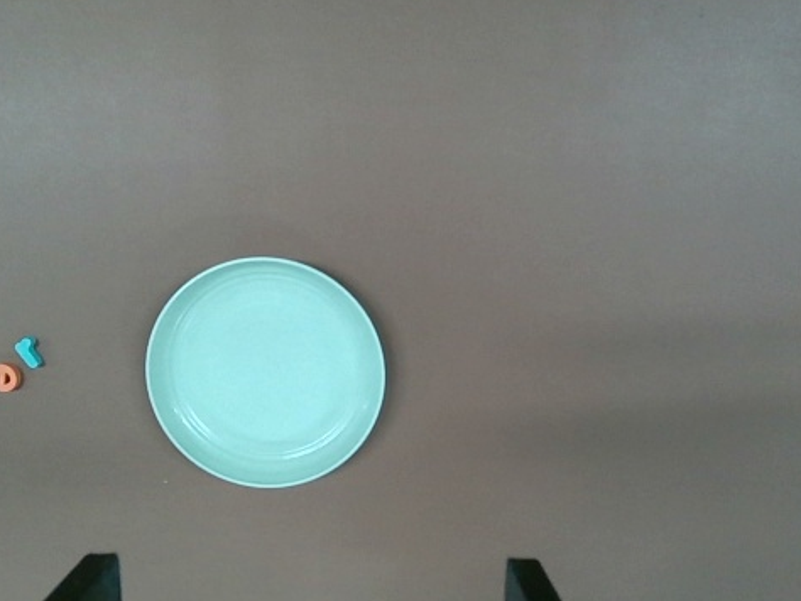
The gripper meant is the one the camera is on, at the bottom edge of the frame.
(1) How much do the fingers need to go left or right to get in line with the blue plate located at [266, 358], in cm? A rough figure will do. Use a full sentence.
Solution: Laterally, the blue plate located at [266, 358] lies away from the gripper tips by 7 cm left.
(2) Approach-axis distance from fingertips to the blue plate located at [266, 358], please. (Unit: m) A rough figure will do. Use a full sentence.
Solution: In the gripper's forward direction, the gap from the tips to the blue plate located at [266, 358] measures 0.40 m.
